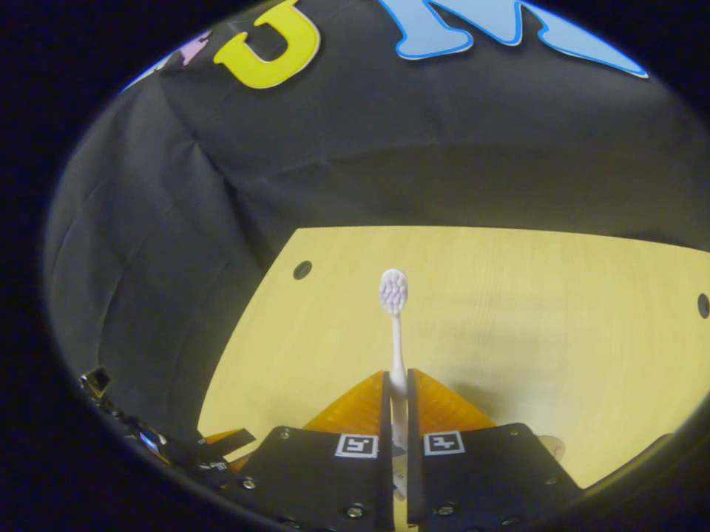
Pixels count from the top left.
How do the spot at pixel (564,221) and the spot at pixel (325,170) compare, which is closer to the camera?
a. the spot at pixel (564,221)
b. the spot at pixel (325,170)
Answer: a. the spot at pixel (564,221)
What's the distance to the spot at pixel (449,364) from the camera position?
a. 26 cm
b. 12 cm
Answer: a. 26 cm
What distance separates the spot at pixel (449,364) from the spot at pixel (493,321)?
a. 4 cm
b. 8 cm
Answer: b. 8 cm
Give me the difference in range between the spot at pixel (357,223) and the spot at pixel (464,213), the first being farther.
a. 16 cm
b. 33 cm
c. 8 cm
Answer: a. 16 cm
What is the distance between the spot at pixel (357,223) and the spot at pixel (293,142), measured point to point?
a. 23 cm
b. 11 cm
Answer: a. 23 cm
How far would I have to move to get from the spot at pixel (564,221) to the spot at pixel (464,213) in a straight line?
a. 16 cm
b. 29 cm
Answer: a. 16 cm
Compute the depth of the spot at pixel (493,321) in camera coordinates.
a. 8 cm
b. 14 cm
c. 26 cm
d. 47 cm
Answer: c. 26 cm
